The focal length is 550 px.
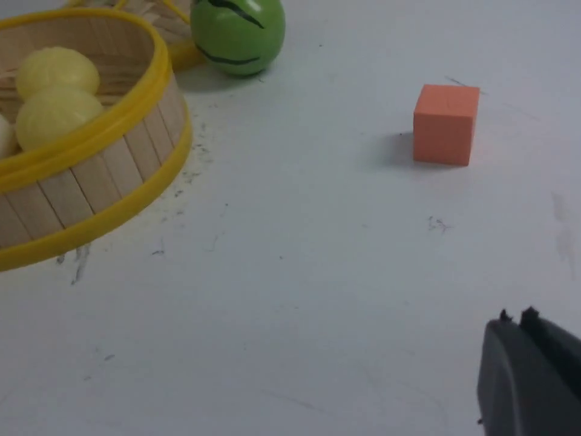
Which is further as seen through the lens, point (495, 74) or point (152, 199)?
point (495, 74)

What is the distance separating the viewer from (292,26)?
52.1cm

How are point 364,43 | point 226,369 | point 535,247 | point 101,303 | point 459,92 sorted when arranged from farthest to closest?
point 364,43
point 459,92
point 101,303
point 535,247
point 226,369

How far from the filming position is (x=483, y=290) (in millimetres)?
268

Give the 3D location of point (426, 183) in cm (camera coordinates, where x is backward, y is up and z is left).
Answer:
(-33.2, 2.1, -8.3)

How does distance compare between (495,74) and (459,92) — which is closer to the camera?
(459,92)

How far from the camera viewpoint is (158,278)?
310 millimetres

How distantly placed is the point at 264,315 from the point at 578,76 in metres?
0.286

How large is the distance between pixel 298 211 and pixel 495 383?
0.244 metres

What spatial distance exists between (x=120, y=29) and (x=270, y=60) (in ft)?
0.384

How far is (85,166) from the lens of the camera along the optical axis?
31.4 centimetres

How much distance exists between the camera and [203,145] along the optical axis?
40.1cm

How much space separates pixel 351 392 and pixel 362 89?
254 mm

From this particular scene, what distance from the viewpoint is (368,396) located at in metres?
0.237

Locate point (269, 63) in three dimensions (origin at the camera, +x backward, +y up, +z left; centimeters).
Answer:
(-45.2, 12.6, 1.7)

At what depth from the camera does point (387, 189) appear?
1.092 ft

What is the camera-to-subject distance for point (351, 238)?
12.13 inches

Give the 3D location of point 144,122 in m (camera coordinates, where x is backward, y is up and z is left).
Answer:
(-0.335, 0.058, 0.088)

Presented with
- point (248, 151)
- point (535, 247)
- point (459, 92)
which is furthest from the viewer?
point (248, 151)

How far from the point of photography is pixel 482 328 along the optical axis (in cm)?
25.2

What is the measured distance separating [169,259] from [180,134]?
10.0cm

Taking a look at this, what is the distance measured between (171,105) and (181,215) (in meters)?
0.075

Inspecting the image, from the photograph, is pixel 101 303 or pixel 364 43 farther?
pixel 364 43
